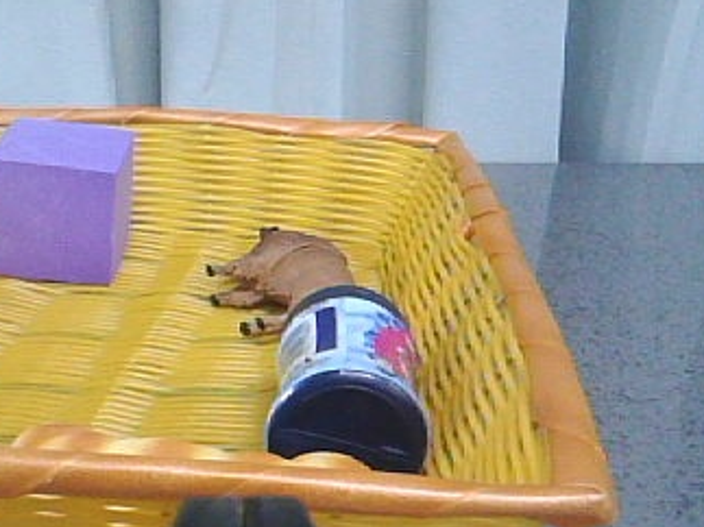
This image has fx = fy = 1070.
### The point at [484, 432] or the yellow basket located at [96, 523]: which one is nearer the camera?
(A) the point at [484, 432] (B) the yellow basket located at [96, 523]
B

### From where the camera stands, is the point at [158, 380] or the point at [282, 166] closer?
(A) the point at [158, 380] (B) the point at [282, 166]
A

### quick check: the point at [511, 7] or the point at [103, 207] closer to cam?
(A) the point at [103, 207] (B) the point at [511, 7]
A

### What is the true 3D distance from the yellow basket located at [96, 523] to the point at [700, 142]?
(A) 1356 millimetres (B) 2825 millimetres (C) 312 millimetres (D) 651 millimetres
D

### What's the z-distance of the point at [700, 142] from the camera?
(A) 554 millimetres (B) 389 millimetres (C) 1119 millimetres (D) 787 millimetres
D

### Give me the depth of the point at [556, 262].
(A) 186 millimetres (B) 575 millimetres (C) 327 millimetres
B

